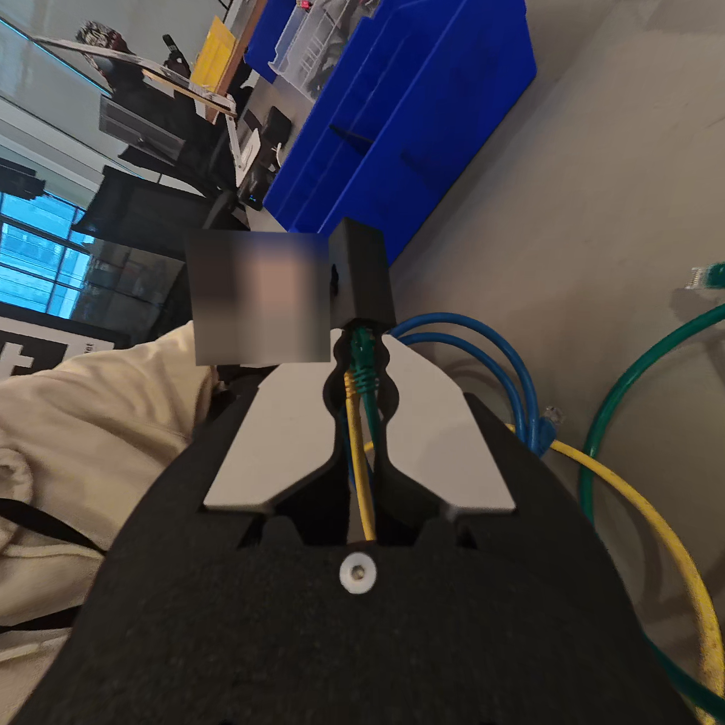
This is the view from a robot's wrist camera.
### Is point 576,394 farther from the camera than point 50,244?
(1) Yes (2) No
(2) No

### Which of point 354,414 and point 611,131 is the camera farther from?
(1) point 354,414 (2) point 611,131
(2) point 611,131

### How far is point 131,383 from me, looking through this camera?
(1) 106.5 cm (2) 172.9 cm (3) 40.3 cm (4) 65.5 cm
(3) 40.3 cm

### Along the camera's optical axis, how much farther is point 199,18 than point 462,158?
(1) 183.0 cm (2) 308.0 cm
(2) 308.0 cm

### How long would a straight line from point 199,18 to point 462,158 be?
(1) 352.3 cm (2) 513.0 cm (3) 747.1 cm
(2) 513.0 cm

